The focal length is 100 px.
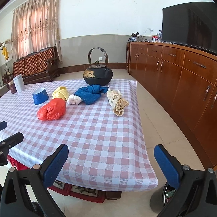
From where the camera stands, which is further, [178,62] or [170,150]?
[178,62]

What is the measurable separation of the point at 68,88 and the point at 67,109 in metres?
0.201

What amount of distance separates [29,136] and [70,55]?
266.8 centimetres

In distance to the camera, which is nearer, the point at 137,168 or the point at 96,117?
the point at 137,168

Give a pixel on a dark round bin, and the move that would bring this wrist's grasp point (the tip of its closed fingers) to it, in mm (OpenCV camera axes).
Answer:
(163, 195), offset (282, 405, 205)

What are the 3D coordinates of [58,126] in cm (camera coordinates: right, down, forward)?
(-14.5, 5.2, 27.1)

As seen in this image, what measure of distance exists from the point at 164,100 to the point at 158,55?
0.571 m

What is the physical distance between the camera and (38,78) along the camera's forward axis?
5.943 ft

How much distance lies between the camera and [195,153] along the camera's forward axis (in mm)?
584

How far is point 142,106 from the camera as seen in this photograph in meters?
1.167

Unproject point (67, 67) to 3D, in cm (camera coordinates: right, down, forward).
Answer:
(-110.0, -113.2, 247.3)

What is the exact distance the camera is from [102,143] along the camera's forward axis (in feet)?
0.733

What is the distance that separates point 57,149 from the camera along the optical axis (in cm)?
8.9

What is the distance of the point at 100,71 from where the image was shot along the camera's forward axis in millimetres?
441

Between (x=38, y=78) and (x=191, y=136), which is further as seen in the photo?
(x=38, y=78)

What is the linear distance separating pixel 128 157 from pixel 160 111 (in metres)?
1.042

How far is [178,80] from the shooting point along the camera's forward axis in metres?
0.803

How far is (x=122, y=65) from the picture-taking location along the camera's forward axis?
262.8cm

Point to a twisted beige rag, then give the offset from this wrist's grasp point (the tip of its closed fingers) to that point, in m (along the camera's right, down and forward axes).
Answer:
(117, 102), offset (0.021, -0.060, 0.154)
